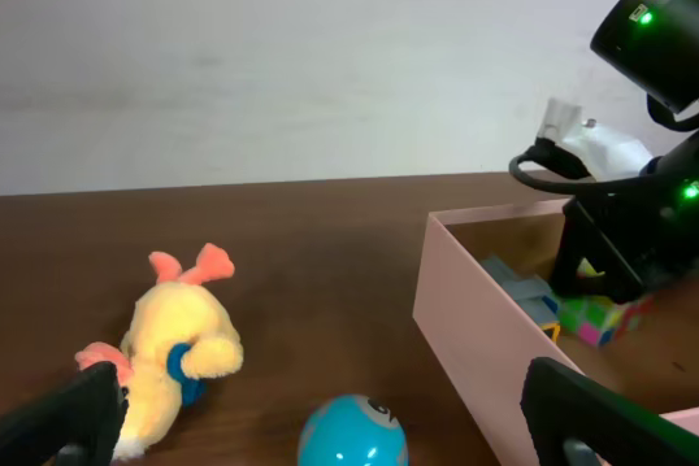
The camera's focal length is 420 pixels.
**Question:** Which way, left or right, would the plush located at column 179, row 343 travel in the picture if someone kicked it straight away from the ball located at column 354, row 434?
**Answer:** left

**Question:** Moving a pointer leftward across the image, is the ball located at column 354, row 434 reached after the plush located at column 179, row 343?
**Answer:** no

